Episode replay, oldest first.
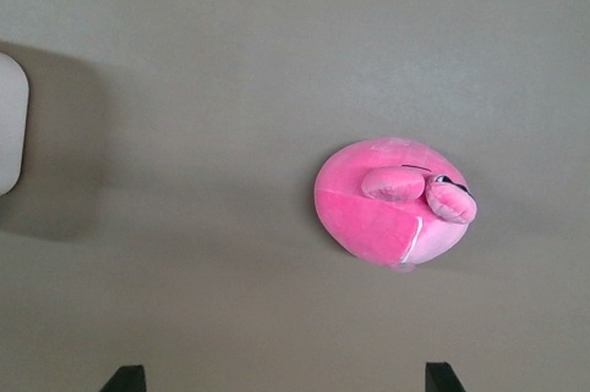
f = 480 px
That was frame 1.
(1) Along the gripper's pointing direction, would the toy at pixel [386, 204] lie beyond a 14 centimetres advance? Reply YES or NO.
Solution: YES
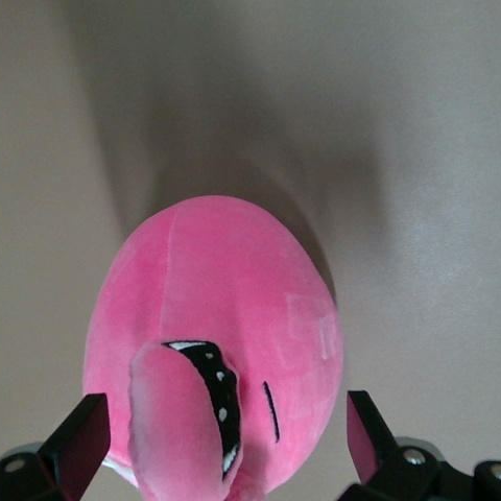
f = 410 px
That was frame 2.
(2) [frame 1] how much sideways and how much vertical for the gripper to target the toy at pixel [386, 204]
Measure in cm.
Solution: That's 8.6 centimetres right and 1.7 centimetres up.
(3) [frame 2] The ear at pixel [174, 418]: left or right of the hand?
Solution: My answer: left.
